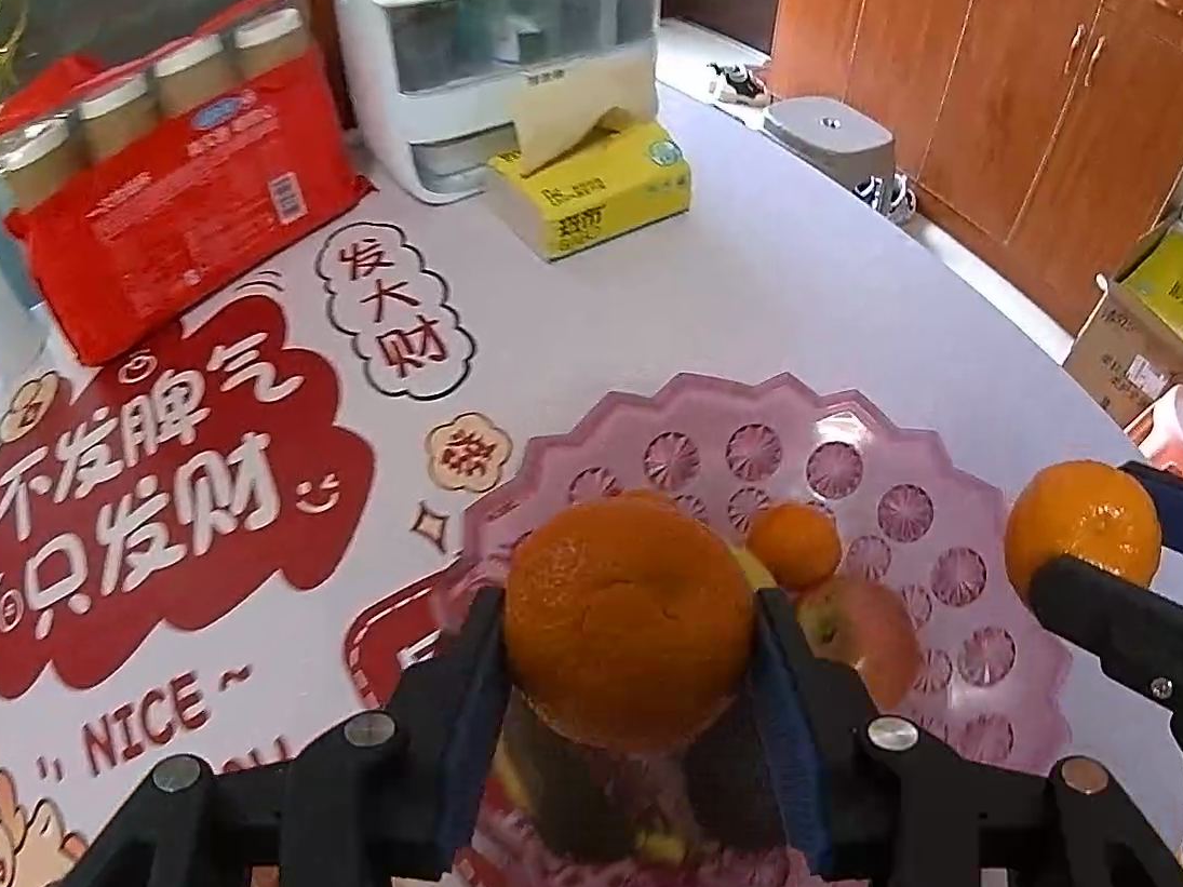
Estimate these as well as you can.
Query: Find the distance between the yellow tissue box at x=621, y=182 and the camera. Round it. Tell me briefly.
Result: Looking through the camera, the yellow tissue box at x=621, y=182 is about 18 in away.
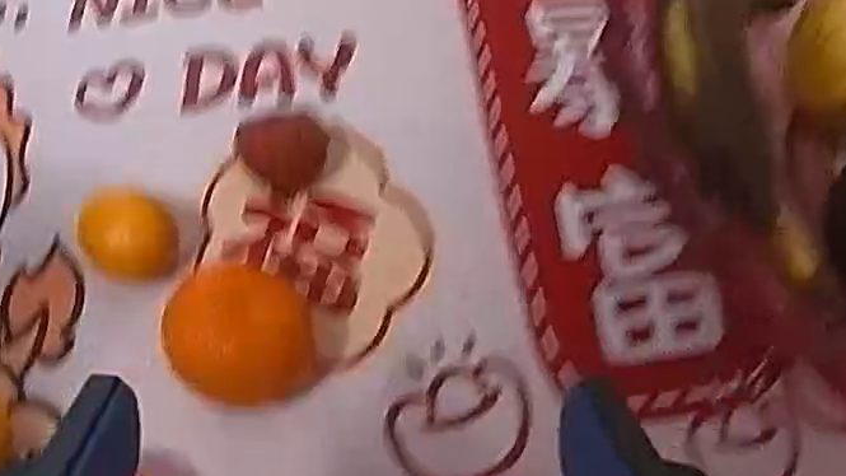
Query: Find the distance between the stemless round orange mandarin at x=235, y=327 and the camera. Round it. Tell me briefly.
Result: Looking through the camera, the stemless round orange mandarin at x=235, y=327 is about 8 in away.
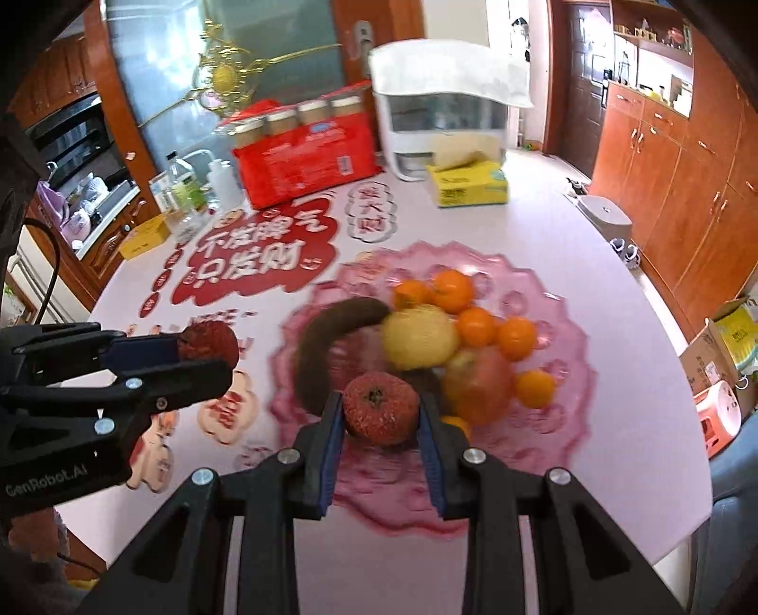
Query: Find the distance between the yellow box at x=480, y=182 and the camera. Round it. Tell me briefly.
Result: Looking through the camera, the yellow box at x=480, y=182 is about 17 in away.
